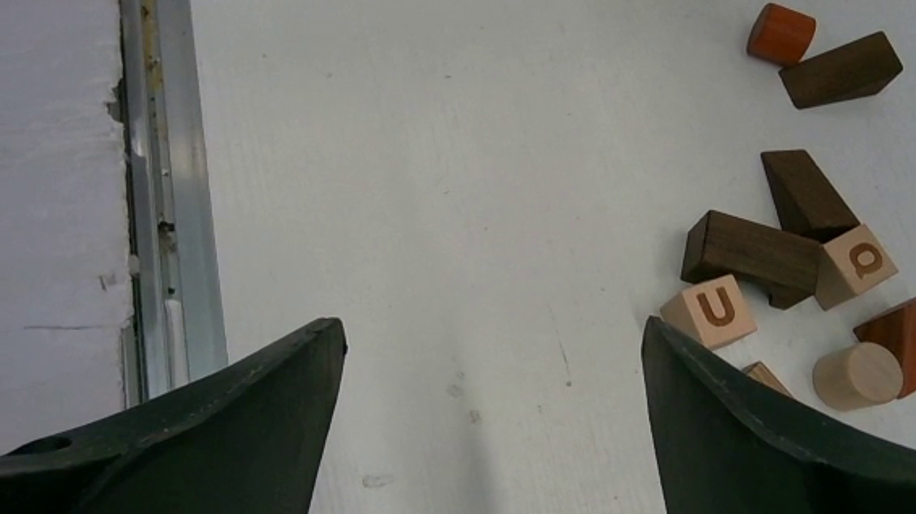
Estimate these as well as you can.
> Planning a pinch grasp on the dark brown block at [858, 70]: how wide is it in centimeters? A rough figure will do.
Around 3 cm
> Camera distance of the dark brown block at [858, 70] in centimeters? A rough figure will do.
Around 38 cm
> Quick one: depth of the tan cylinder in centimeters? A rough figure will do.
Around 30 cm
> Depth to the tan block at [709, 312], please. I need it in centimeters. A rough figure will do.
Around 30 cm
